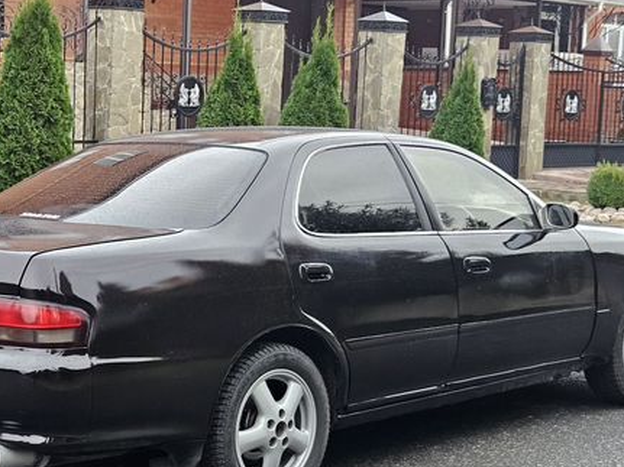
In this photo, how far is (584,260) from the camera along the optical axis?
701cm

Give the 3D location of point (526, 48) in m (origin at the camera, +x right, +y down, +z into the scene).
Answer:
(3.37, -2.92, 21.85)

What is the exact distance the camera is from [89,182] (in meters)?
5.87

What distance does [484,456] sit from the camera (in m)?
6.31

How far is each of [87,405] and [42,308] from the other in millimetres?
371

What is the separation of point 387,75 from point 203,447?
1446cm

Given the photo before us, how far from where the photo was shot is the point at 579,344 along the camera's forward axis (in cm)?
699

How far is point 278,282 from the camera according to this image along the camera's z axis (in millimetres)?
5366

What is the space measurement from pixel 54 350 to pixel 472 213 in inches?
101

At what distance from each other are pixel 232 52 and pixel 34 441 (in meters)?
11.4

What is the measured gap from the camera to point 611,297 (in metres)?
7.17

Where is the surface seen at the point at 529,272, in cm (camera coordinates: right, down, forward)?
(105, 19, 664)

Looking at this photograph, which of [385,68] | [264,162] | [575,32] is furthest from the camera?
[575,32]

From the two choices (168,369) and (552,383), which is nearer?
(168,369)

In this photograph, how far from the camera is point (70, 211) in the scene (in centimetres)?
558

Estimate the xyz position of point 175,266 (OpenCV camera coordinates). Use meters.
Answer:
(-0.50, 0.12, 5.01)

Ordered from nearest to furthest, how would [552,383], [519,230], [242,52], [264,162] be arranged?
[264,162]
[519,230]
[552,383]
[242,52]

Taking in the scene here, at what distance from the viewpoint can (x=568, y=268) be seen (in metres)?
6.90

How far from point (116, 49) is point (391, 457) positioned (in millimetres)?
9696

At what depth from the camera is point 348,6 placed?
1114 inches

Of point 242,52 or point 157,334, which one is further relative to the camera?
point 242,52

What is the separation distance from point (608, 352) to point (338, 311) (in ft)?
7.16
